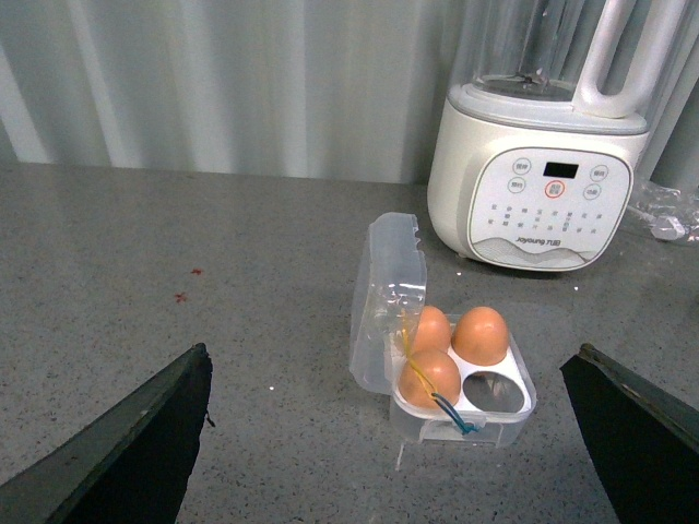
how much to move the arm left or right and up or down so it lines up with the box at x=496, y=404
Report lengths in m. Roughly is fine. 0.09 m to the right, 0.16 m down.
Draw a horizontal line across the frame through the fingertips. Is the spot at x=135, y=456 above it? No.
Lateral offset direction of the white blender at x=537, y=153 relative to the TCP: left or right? Right.
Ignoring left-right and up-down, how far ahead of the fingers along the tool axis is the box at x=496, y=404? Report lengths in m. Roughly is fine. 0.14 m.
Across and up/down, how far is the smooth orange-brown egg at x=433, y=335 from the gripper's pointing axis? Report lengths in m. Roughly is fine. 0.05 m to the right, 0.13 m down.
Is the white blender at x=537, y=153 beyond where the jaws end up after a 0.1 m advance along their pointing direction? Yes.
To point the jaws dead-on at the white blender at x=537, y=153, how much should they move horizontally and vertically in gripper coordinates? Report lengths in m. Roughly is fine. 0.17 m to the right, 0.04 m down.
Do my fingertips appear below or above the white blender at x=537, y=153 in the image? Below.
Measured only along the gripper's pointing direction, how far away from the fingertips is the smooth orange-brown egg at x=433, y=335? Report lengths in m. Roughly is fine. 0.17 m.
